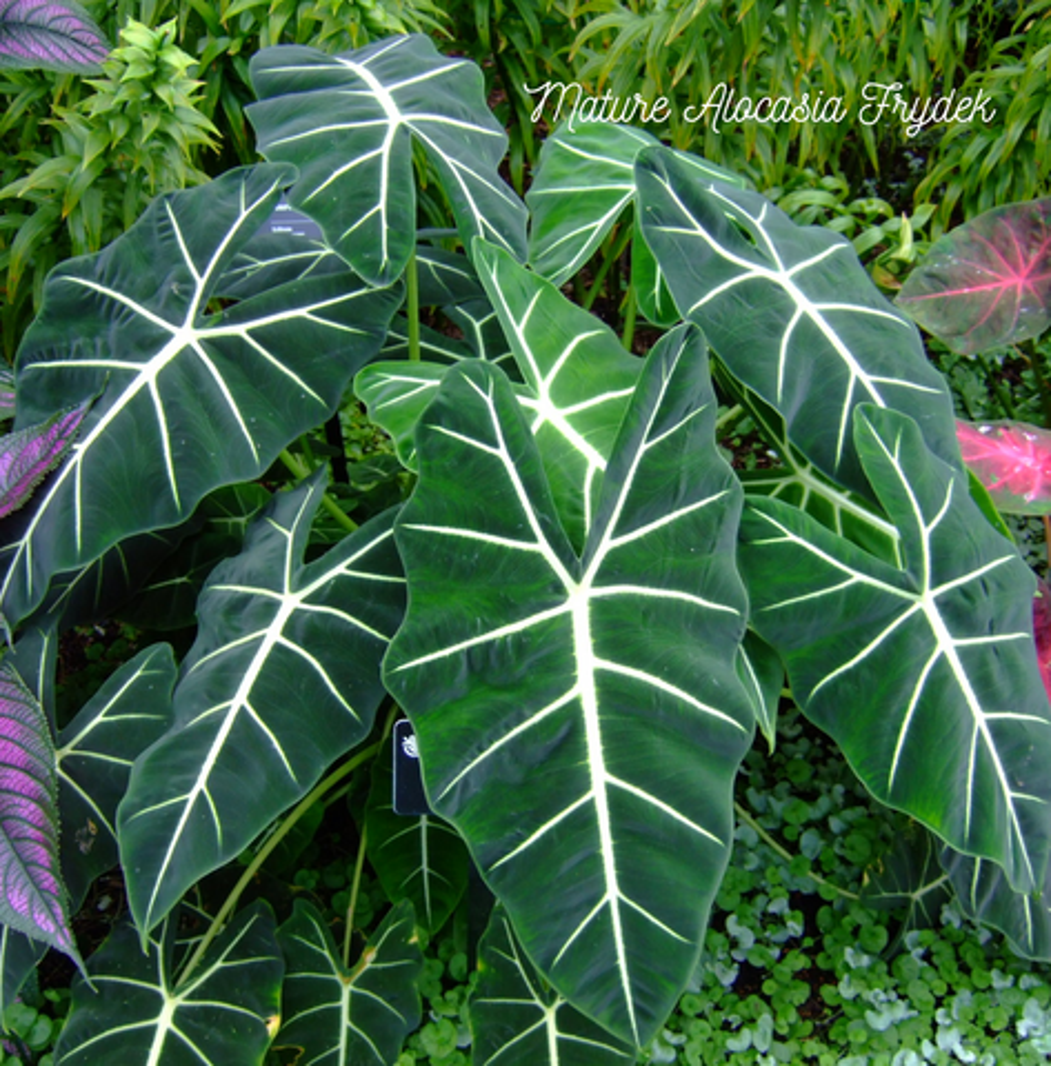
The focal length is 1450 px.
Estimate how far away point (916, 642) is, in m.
0.881
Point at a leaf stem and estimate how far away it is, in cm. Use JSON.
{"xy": [361, 853], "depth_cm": 113.8}
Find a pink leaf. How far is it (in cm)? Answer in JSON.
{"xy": [1043, 631], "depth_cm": 109.2}
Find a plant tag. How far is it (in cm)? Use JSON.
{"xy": [407, 773], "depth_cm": 94.6}
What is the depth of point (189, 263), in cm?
100.7
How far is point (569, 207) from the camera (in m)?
1.106
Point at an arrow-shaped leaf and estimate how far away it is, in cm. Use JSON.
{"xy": [578, 676], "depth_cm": 81.5}
